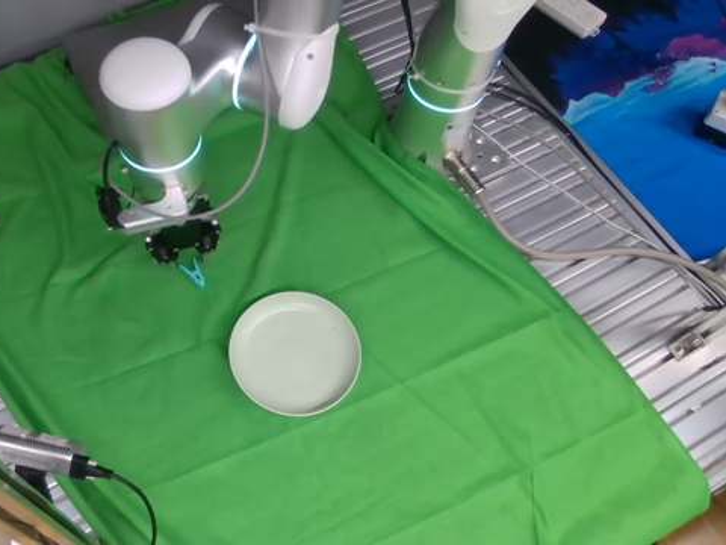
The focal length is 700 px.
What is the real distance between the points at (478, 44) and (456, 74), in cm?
6.2
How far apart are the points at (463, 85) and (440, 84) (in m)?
0.033
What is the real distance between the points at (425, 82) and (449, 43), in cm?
9.0
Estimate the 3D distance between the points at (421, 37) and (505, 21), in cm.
13.4
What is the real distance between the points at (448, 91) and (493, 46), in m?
0.095
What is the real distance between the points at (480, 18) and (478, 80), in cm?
13.5
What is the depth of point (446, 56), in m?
0.993
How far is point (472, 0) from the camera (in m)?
0.884
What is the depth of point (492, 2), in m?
0.889
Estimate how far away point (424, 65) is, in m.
1.038
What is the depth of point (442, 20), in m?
0.961
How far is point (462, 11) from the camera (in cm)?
90.4
